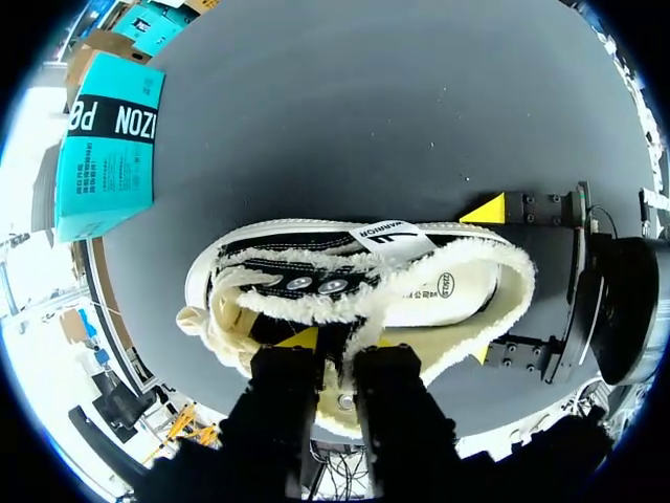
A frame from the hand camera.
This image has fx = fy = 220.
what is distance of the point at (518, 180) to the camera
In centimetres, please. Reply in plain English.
From the viewpoint of this photo, the point at (518, 180) is 12.3 cm away.
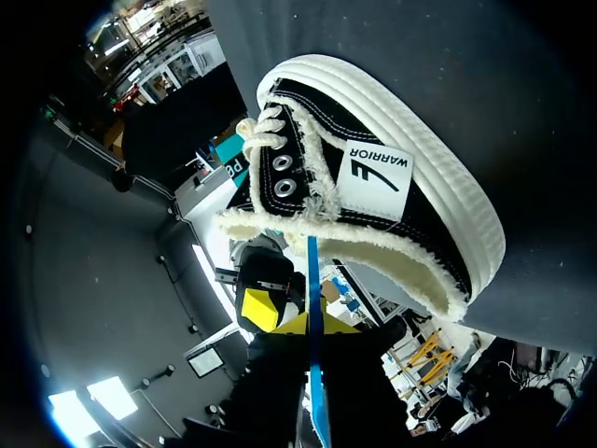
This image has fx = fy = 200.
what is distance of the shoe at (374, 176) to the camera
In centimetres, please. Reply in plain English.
From the viewpoint of this photo, the shoe at (374, 176) is 9.0 cm away.
